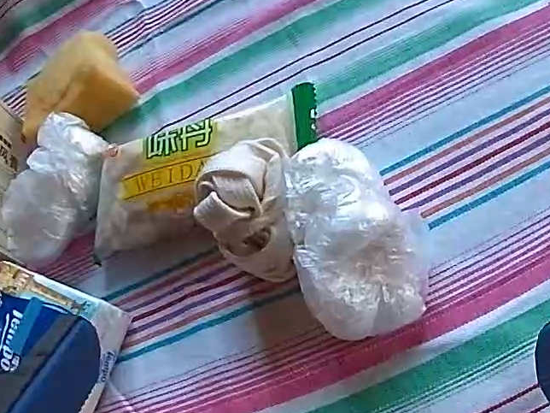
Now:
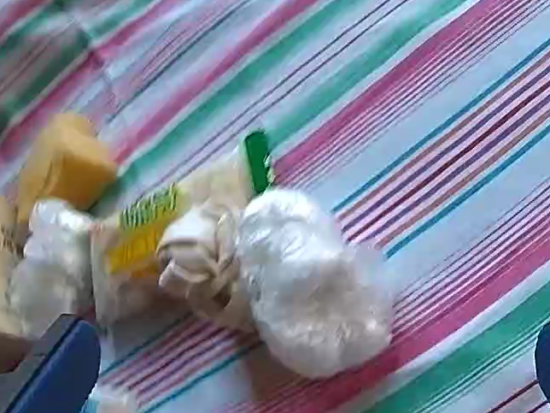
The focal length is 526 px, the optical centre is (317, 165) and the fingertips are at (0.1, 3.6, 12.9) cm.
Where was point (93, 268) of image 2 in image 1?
[101, 192]
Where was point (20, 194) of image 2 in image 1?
[28, 105]
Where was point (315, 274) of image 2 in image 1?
[369, 229]
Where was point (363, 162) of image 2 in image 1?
[411, 134]
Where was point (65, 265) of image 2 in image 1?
[70, 184]
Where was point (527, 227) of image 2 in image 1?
out of view
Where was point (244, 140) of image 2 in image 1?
[291, 90]
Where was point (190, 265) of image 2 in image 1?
[233, 199]
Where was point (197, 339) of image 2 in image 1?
[205, 285]
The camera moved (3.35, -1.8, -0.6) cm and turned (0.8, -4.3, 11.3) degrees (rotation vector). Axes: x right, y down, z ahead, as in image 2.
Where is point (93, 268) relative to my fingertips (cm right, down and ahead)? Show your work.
Same point in image 1: (101, 192)
Lens distortion: too large to triangulate
Depth by eye ≈ 24.1 cm
Right of the camera ≈ -11.1 cm
Down from the camera ≈ 5.1 cm
From the fingertips = (right, down, depth) − fingertips = (-11.1, 5.1, 24.1) − (0.1, 3.6, 12.9) = (-11.2, 1.5, 11.2) cm
Would the fingertips close on that exact spot? no
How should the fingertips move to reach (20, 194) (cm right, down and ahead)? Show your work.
Same point in image 1: (28, 105)
Lens distortion: too large to triangulate
Depth by eye ≈ 28.5 cm
Right of the camera ≈ -18.1 cm
Down from the camera ≈ 1.8 cm
From the fingertips = (right, down, depth) − fingertips = (-18.1, 1.8, 28.5) − (0.1, 3.6, 12.9) = (-18.2, -1.8, 15.6) cm
Would the fingertips close on that exact spot? no
